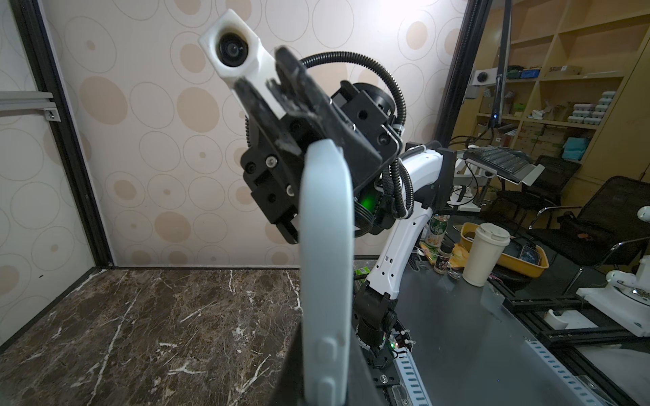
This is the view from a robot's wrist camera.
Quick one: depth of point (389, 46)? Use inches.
23.7

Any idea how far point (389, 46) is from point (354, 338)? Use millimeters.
698

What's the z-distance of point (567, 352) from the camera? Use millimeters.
575

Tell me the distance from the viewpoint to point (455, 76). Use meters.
0.627

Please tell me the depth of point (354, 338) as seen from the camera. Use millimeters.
77

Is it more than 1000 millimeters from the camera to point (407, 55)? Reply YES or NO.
NO

